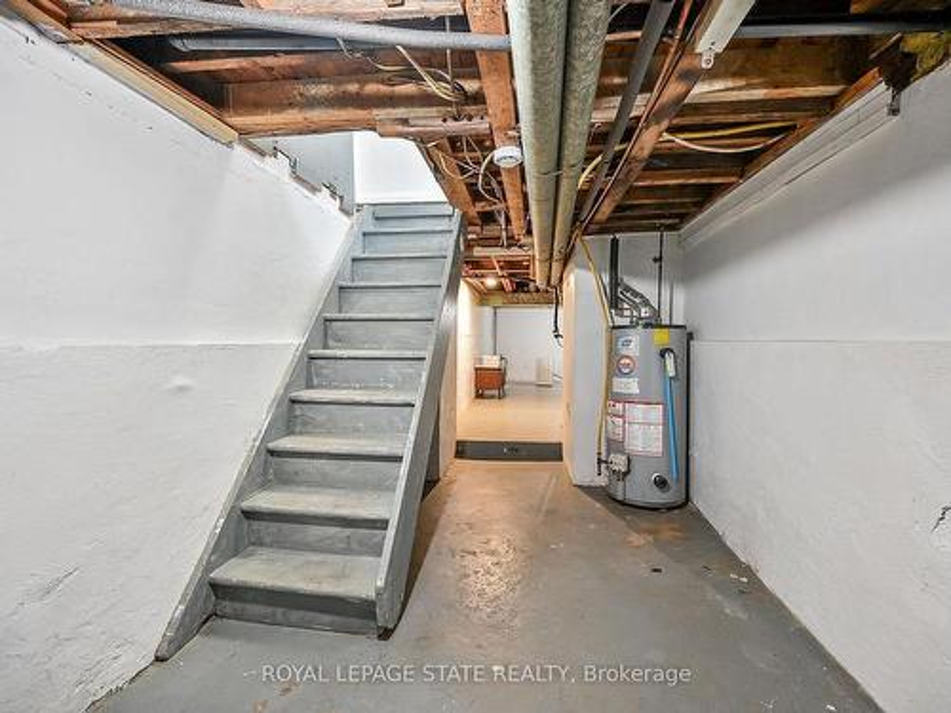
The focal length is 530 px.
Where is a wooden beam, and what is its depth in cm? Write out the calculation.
Position in the image: (335, 94)
Opposite edges: (225, 96), (480, 90)
Apparent size = √((480 − 225)² + (96 − 90)²) = 255 px
True size ≈ 110.5 cm
Depth = focal length × true size / apparent size = 530 × 110.5 / 255 = 229.7 cm
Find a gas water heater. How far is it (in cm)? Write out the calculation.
Position in the image: (645, 402)
Opposite edges: (613, 242), (653, 506)
Apparent size = √((653 − 613)² + (506 − 242)²) = 267 px
True size ≈ 195.6 cm
Depth = focal length × true size / apparent size = 530 × 195.6 / 267 = 388.3 cm
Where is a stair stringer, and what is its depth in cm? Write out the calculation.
Position in the image: (252, 470)
Opposite edges: (160, 660), (366, 211)
Apparent size = √((366 − 160)² + (660 − 211)²) = 494 px
True size ≈ 234.7 cm
Depth = focal length × true size / apparent size = 530 × 234.7 / 494 = 251.8 cm
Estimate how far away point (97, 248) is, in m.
1.987
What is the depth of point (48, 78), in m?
1.852
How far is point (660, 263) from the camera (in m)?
4.340
